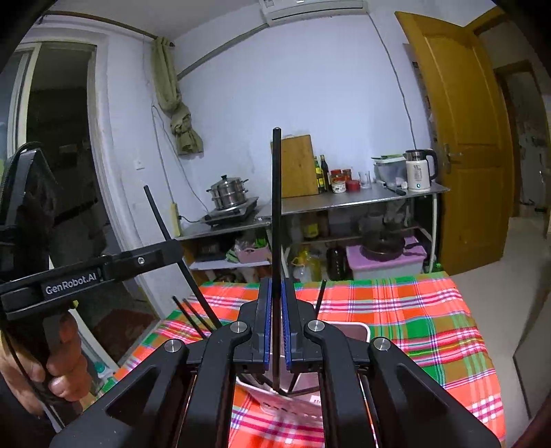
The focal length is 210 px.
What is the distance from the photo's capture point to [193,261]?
153.0 centimetres

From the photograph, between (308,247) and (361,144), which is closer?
(361,144)

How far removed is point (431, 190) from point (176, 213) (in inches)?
65.24

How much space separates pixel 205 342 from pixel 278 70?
1745mm

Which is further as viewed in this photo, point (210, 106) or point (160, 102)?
point (210, 106)

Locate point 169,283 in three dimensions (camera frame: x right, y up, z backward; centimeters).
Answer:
(-74.3, -37.6, -135.6)

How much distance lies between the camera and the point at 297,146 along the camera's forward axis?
4.707ft

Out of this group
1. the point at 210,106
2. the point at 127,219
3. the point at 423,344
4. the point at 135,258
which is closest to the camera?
the point at 135,258

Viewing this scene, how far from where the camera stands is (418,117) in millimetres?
1156

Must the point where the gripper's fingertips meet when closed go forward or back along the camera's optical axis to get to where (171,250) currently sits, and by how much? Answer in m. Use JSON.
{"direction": "forward", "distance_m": 0.019}

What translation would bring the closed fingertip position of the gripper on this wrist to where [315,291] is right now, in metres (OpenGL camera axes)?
(0.103, -0.115, -0.386)

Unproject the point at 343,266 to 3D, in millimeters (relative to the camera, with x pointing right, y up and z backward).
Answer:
(549, -278, -1607)

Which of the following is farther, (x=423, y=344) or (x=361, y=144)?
(x=361, y=144)

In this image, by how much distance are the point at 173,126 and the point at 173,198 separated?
0.599 m

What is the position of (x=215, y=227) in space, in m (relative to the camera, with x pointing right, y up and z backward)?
(-0.385, 0.026, -1.359)

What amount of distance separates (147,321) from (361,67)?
272.4 cm

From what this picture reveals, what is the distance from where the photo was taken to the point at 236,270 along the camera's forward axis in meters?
1.672

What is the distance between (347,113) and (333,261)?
113.7 centimetres

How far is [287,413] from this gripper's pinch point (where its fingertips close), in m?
0.237

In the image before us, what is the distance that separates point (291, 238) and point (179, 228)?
828mm

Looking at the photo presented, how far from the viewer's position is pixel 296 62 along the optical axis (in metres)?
1.221

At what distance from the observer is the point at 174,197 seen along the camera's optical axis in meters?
1.433

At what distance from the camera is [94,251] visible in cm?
210.8

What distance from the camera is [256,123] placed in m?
1.475

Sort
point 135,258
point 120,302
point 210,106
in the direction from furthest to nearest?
point 120,302 → point 210,106 → point 135,258

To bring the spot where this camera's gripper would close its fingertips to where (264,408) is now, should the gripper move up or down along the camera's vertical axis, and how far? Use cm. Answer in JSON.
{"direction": "down", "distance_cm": 23.0}

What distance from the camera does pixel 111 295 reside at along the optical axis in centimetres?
206.8
